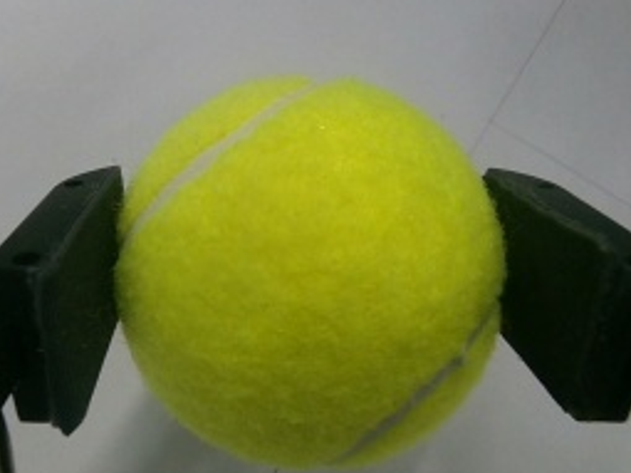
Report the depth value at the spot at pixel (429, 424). Approximately 3.7 inches
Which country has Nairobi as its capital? Kenya
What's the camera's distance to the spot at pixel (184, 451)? Approximately 5.1 inches
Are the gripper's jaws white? No, the jaws are dark, close to black.
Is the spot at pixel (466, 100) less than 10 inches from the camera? Yes
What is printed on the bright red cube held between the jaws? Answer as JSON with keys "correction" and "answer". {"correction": "The object between the jaws is not a red cube; it is a yellow-green tennis ball.", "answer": "No printing is visible on it."}
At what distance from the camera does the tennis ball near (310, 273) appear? Approximately 3.1 inches
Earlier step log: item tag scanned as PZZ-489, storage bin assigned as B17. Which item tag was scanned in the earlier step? PZZ-489
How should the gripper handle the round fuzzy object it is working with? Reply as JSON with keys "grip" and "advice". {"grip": "gentle but firm", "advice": "Hold it evenly from opposite sides, keep the squeeze moderate, and don't let it roll when released."}
